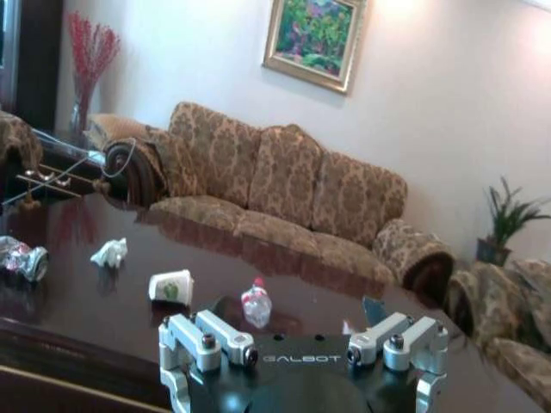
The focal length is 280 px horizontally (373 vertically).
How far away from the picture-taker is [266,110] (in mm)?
2535

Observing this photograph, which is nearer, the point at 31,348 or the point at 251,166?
the point at 31,348

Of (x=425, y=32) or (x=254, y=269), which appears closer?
(x=254, y=269)

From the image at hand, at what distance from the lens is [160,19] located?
8.036 ft

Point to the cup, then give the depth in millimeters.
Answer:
(170, 286), 705 millimeters

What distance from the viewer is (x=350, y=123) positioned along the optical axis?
8.360 feet

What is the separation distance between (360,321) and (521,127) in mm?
2658

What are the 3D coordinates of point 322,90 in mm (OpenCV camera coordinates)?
(395, -810, 2520)

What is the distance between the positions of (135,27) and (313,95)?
1.64 meters

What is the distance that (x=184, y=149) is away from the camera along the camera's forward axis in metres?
2.05

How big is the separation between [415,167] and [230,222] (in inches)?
70.90

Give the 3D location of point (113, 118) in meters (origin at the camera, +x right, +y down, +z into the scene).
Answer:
(-1.279, -0.534, 2.147)

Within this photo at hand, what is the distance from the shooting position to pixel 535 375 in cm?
115.7

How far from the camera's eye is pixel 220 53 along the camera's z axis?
2.48 m

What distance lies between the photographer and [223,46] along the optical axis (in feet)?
8.12

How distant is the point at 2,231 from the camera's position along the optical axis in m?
0.80

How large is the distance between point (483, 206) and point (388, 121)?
109.8 cm

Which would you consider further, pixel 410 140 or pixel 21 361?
pixel 410 140
